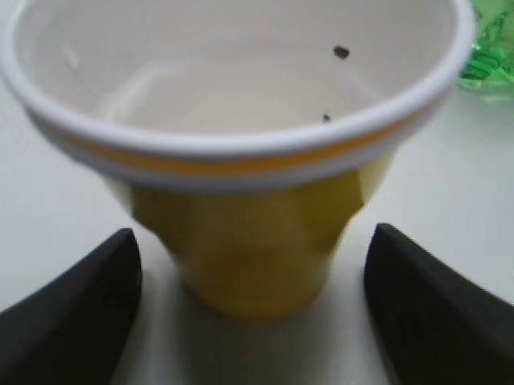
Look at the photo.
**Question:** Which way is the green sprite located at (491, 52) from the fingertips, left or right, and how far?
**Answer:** Right 0.106 metres

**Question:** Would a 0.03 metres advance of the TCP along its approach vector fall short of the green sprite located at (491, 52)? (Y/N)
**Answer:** Y

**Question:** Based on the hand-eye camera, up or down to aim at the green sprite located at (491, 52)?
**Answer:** Up

